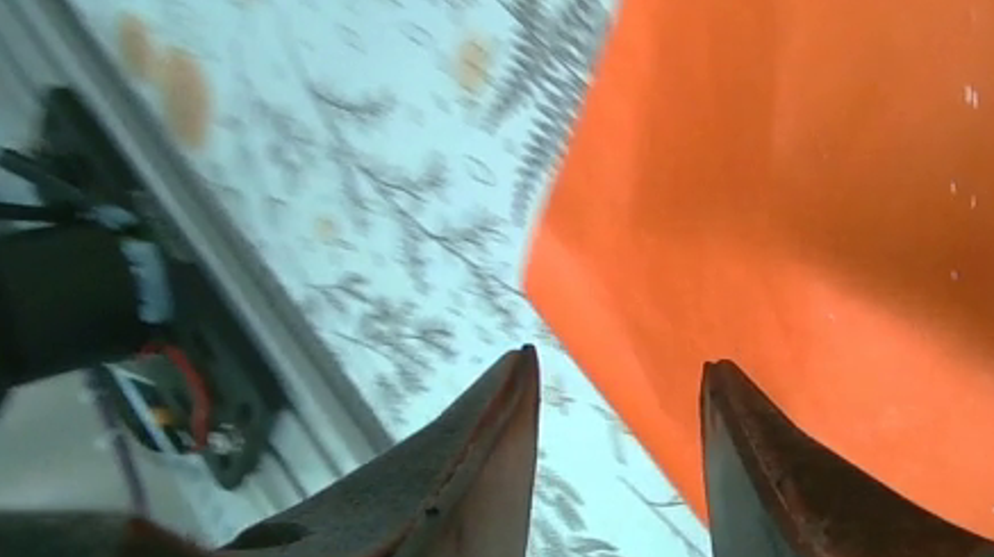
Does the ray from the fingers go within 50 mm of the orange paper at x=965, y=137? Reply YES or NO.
NO
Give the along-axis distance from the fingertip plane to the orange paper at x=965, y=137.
Around 4.8 cm forward.
